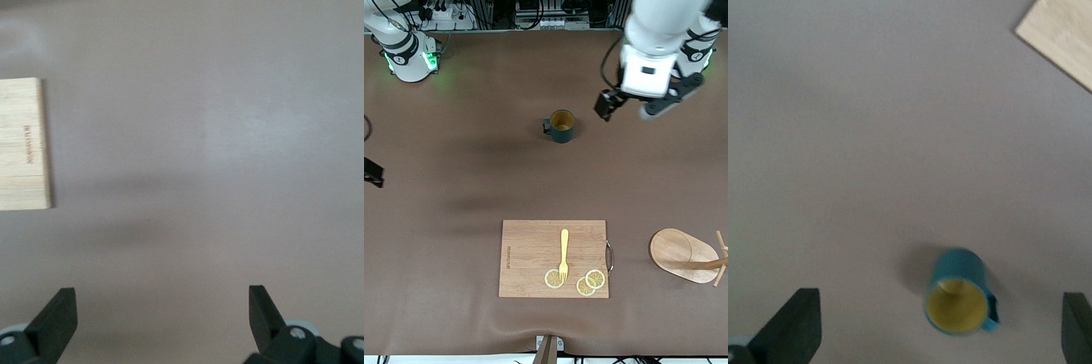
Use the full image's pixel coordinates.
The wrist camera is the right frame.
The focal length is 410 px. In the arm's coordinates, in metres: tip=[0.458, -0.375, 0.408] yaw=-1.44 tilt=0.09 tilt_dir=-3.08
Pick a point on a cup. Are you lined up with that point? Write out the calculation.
Cup: at (960, 293)
Where the gripper would land: (962, 151)
Error right in the image ≈ -0.006 m
Error up in the image ≈ -0.203 m
Image right, in the arm's axes = (cos(yaw), sin(yaw)) = (cos(-1.44), sin(-1.44)) = (0.130, -0.991)
Image up, in the arm's axes = (-sin(yaw), cos(yaw)) = (0.991, 0.130)
Move = error right * image right + error up * image up = -0.006 * (0.130, -0.991) + (-0.203) * (0.991, 0.130) = (-0.202, -0.020) m
Goal = tip + move = (0.458, -0.375) + (-0.202, -0.020) = (0.256, -0.395) m
Length of the move = sqrt((-0.202)^2 + (-0.020)^2) = 0.203 m
Lined up (within 0.02 m)? 0.203 >= 0.02, so no
